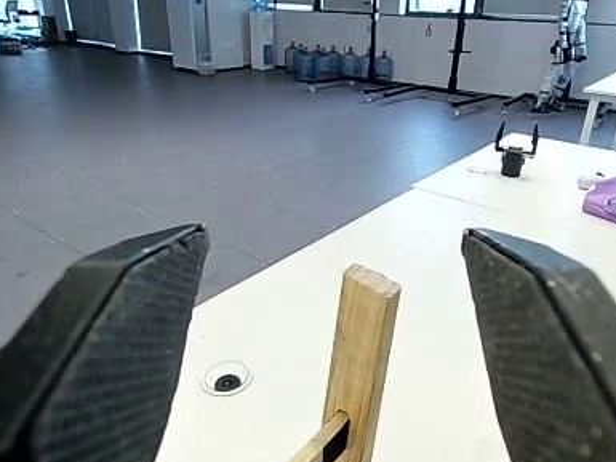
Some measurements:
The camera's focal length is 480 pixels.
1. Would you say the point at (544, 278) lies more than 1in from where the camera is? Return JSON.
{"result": true}
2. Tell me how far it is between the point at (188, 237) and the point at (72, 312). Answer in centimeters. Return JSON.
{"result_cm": 3.0}
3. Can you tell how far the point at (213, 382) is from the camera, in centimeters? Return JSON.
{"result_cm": 51.0}
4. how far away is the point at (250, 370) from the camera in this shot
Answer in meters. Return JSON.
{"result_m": 0.522}
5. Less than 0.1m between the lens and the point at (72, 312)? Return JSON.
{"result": true}
